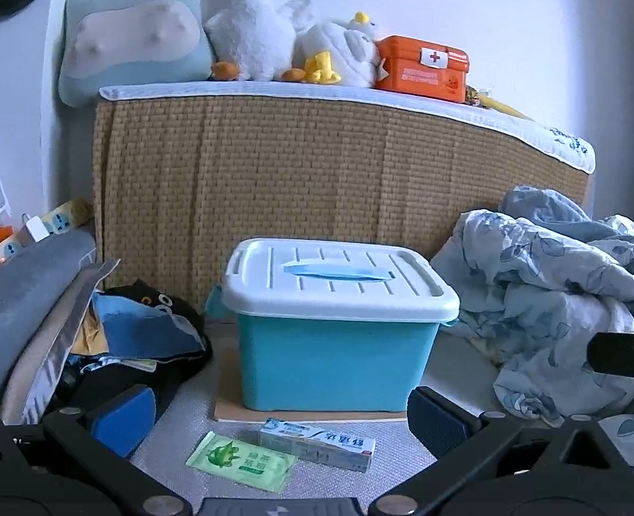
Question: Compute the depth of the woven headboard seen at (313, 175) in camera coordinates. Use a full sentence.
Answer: The distance from the camera to the woven headboard seen at (313, 175) is 69.9 cm.

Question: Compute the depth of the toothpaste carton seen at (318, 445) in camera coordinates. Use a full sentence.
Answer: The distance from the camera to the toothpaste carton seen at (318, 445) is 36.7 cm.

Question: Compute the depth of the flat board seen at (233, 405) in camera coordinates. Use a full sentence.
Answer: The distance from the camera to the flat board seen at (233, 405) is 45.0 cm.

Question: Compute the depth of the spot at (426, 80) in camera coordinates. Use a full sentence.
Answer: The distance from the camera to the spot at (426, 80) is 74.6 cm.

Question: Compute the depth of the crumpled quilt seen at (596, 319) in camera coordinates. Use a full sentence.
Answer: The distance from the camera to the crumpled quilt seen at (596, 319) is 42.5 cm.

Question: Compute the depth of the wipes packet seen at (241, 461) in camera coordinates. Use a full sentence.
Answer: The distance from the camera to the wipes packet seen at (241, 461) is 35.7 cm.

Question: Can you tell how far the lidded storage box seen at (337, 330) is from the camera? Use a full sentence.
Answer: The estimated depth of the lidded storage box seen at (337, 330) from the camera is 40.8 cm.

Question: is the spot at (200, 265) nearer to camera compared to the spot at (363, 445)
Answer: no

